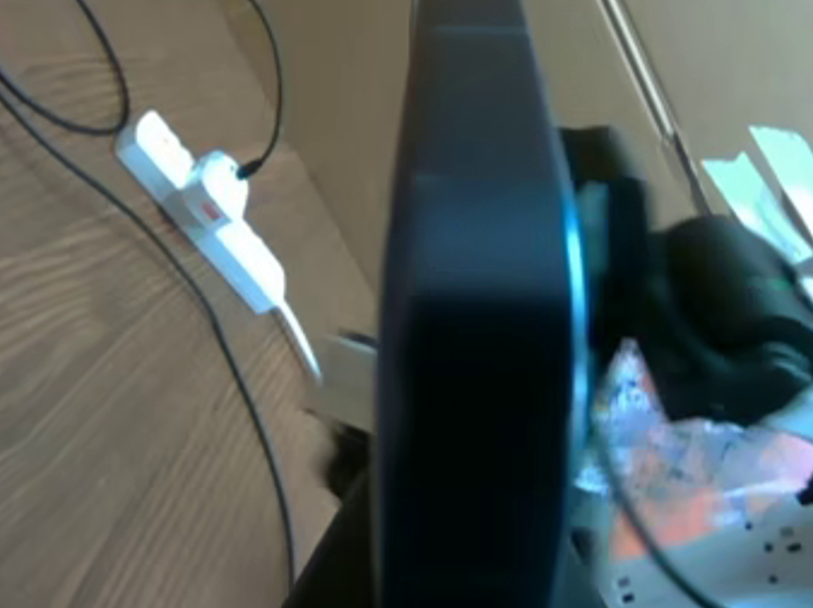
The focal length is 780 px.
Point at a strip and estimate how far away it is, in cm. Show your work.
Position in the image: (739, 181)
Edges: (725, 161), (795, 262)
Span in pixels = √((795 - 725)² + (262 - 161)²) = 123 px
True span ≈ 16.2 cm
Depth = focal length × true span / span in pixels = 780 × 16.2 / 123 = 102.7 cm
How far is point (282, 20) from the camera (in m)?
0.99
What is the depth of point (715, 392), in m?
0.30
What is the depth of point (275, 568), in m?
0.56
